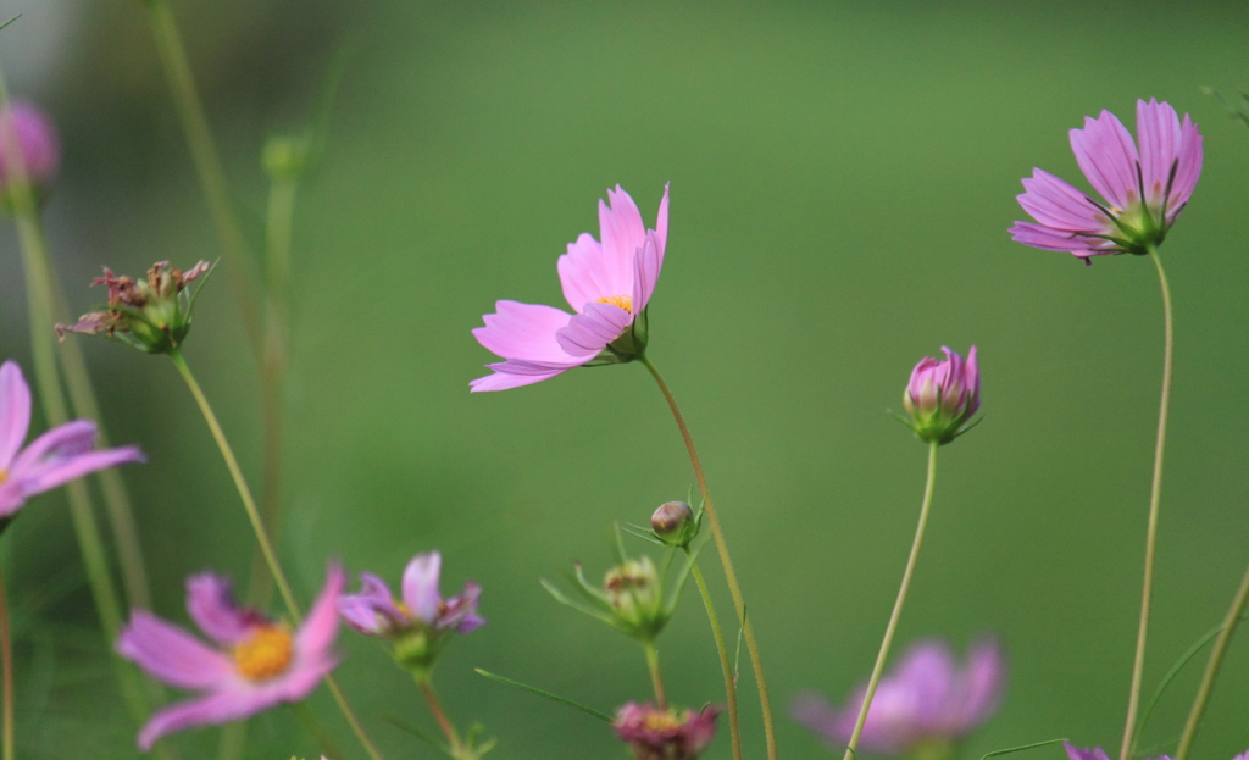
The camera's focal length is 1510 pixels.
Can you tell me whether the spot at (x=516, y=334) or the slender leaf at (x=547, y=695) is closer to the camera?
the slender leaf at (x=547, y=695)

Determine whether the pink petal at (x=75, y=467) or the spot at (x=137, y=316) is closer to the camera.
the pink petal at (x=75, y=467)

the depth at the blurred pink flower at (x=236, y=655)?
36.8 centimetres

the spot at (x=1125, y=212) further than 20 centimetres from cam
yes

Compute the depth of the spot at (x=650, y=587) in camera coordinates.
40.3 centimetres

